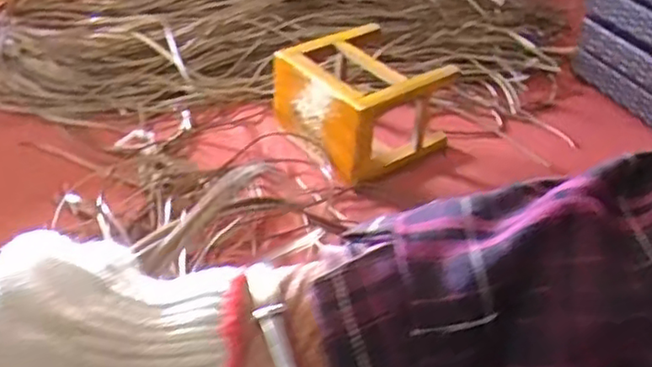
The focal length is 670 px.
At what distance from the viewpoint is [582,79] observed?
175.8cm

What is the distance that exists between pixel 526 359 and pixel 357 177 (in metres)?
1.150

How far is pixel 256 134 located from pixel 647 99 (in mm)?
938

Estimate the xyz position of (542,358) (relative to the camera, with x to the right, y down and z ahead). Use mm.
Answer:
(68, 54, 209)

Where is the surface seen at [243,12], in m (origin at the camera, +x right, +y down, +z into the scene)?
(-0.236, -0.487, 1.901)

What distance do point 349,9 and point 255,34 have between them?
33.3 centimetres

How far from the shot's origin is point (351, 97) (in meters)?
1.312

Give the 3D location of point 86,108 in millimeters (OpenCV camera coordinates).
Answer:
(-581, -183, 1623)

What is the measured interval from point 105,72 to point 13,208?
0.518 m

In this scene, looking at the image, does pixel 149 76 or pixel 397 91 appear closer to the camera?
pixel 397 91

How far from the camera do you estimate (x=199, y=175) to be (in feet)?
4.522

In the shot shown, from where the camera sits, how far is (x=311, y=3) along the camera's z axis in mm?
1956

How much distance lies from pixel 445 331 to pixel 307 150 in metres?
1.237

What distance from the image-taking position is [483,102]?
5.469 ft

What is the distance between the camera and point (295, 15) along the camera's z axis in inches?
74.95

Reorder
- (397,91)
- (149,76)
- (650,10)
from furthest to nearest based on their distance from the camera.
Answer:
(149,76) → (650,10) → (397,91)

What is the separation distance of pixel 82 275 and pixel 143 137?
1307 mm

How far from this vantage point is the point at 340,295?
0.675 ft

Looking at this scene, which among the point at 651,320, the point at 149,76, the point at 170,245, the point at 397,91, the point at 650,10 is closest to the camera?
the point at 651,320

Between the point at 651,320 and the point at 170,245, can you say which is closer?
the point at 651,320

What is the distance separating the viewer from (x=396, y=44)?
73.47 inches

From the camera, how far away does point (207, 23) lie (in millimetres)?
1846
